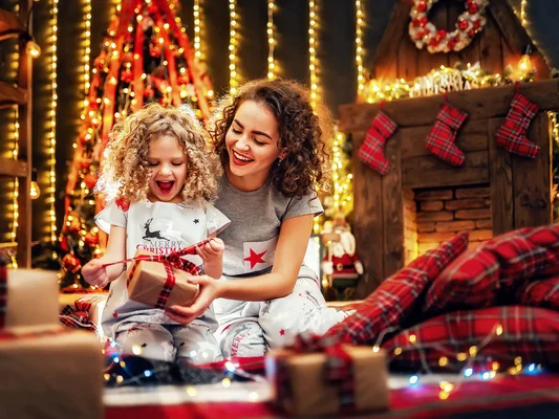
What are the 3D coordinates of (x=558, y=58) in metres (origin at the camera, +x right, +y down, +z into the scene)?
(1.87, -1.01, 4.79)

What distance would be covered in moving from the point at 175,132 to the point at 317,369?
117 cm

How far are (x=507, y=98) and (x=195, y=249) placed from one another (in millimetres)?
3199

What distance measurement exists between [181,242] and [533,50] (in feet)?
11.5

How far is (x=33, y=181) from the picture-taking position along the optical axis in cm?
469

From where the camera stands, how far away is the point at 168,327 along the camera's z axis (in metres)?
1.96

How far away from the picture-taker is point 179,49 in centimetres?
501

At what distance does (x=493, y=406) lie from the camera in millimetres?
1148

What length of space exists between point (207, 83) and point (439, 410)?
13.9ft

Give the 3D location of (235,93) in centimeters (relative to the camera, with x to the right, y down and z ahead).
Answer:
(-15, -39, 239)

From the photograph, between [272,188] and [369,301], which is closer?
[369,301]

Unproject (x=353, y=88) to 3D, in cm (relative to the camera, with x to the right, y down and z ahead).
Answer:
(55, -89, 523)

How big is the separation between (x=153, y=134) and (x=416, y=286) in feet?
3.05

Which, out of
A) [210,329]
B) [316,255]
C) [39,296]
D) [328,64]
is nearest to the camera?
[39,296]

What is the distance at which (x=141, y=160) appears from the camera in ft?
6.74

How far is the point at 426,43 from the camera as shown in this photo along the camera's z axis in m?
4.86

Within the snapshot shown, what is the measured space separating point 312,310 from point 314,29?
353 centimetres

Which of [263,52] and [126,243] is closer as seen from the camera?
[126,243]

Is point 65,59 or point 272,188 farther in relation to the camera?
point 65,59

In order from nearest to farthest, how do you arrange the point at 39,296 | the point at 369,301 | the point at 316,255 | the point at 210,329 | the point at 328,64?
the point at 39,296 → the point at 369,301 → the point at 210,329 → the point at 316,255 → the point at 328,64

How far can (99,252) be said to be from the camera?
4693mm

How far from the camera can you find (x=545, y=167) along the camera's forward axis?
4390 mm

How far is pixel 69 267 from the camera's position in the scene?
485cm
